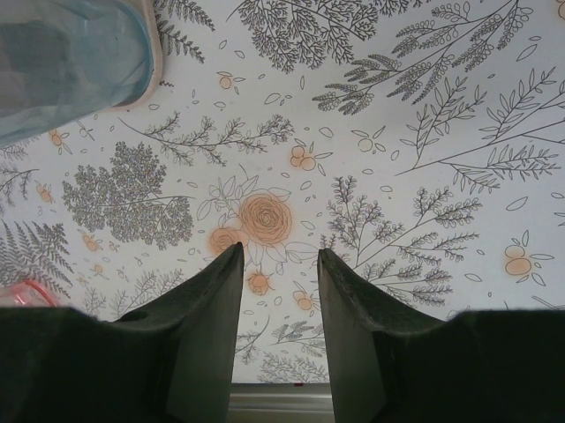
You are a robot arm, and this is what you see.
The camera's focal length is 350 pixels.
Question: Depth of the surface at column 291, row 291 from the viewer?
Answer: Maybe 25.9 centimeters.

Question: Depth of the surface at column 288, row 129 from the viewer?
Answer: Maybe 21.3 centimeters.

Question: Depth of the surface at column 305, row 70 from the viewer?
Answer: Maybe 19.7 centimeters.

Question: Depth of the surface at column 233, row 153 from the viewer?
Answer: Maybe 23.2 centimeters.

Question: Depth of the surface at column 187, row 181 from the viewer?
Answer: Maybe 25.3 centimeters.

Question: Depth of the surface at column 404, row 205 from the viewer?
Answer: Maybe 20.8 centimeters.

